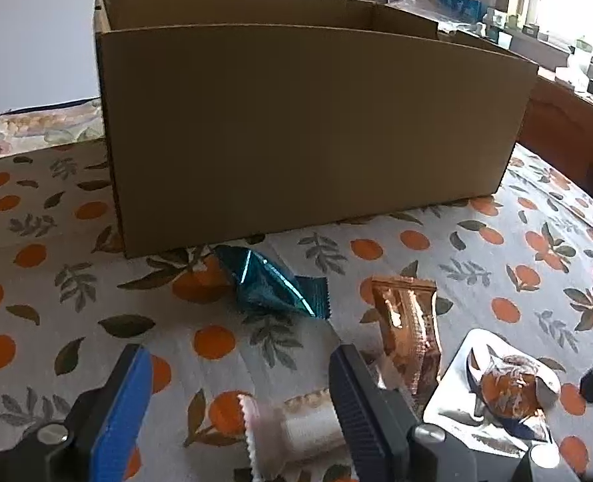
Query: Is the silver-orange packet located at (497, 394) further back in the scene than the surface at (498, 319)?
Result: no
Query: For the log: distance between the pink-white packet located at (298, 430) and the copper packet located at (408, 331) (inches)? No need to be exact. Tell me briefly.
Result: Straight-line distance, the pink-white packet located at (298, 430) to the copper packet located at (408, 331): 3 inches.
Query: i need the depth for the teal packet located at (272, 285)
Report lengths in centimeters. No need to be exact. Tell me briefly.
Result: Along the camera's viewing axis, the teal packet located at (272, 285) is 18 centimeters out.
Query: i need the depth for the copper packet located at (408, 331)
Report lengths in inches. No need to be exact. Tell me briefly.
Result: From the viewpoint of this photo, the copper packet located at (408, 331) is 7 inches away.
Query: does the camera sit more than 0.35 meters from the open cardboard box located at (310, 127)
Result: no
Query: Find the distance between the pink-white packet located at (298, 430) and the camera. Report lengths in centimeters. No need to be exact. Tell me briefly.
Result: The distance from the camera to the pink-white packet located at (298, 430) is 13 centimeters.
